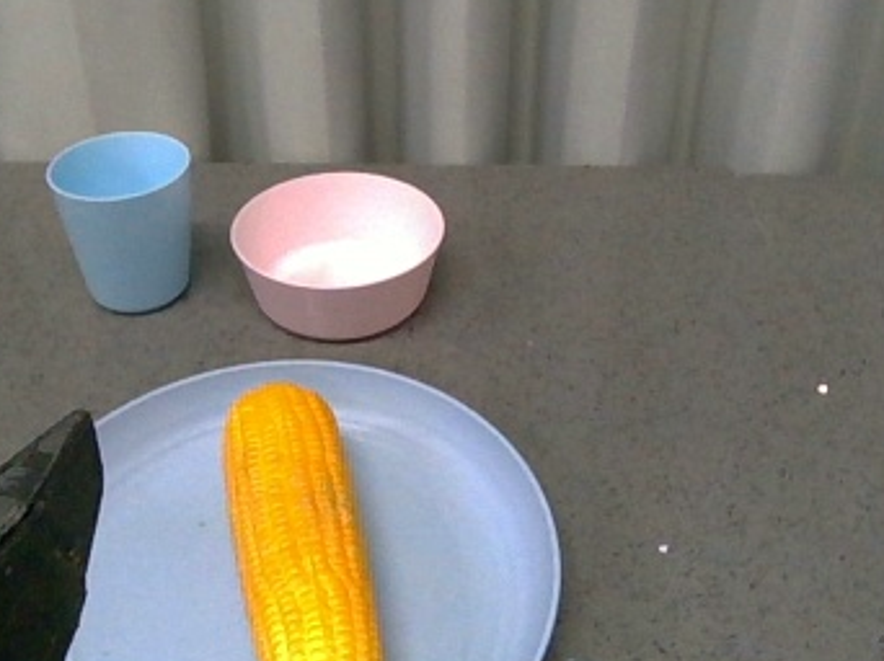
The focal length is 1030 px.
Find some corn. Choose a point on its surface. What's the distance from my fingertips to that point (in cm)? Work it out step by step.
Where the fingertips would meet: pixel (498, 437), depth ~ 10.0 cm
Corn: pixel (298, 556), depth ~ 37.7 cm
Ahead = object depth - fingertip depth = 37.7 - 10.0 = 27.7 cm
Right of the fingertips ~ -5.2 cm
Down from the fingertips ~ 10.6 cm
Distance = sqrt(ahead**2 + right**2 + down**2) = sqrt(27.7**2 + (-5.2)**2 + 10.6**2) = 30.1 cm
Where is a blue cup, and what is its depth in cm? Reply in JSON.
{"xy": [125, 218], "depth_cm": 54.0}
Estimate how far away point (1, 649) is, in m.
0.080
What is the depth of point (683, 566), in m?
0.427
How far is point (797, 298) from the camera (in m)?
0.595
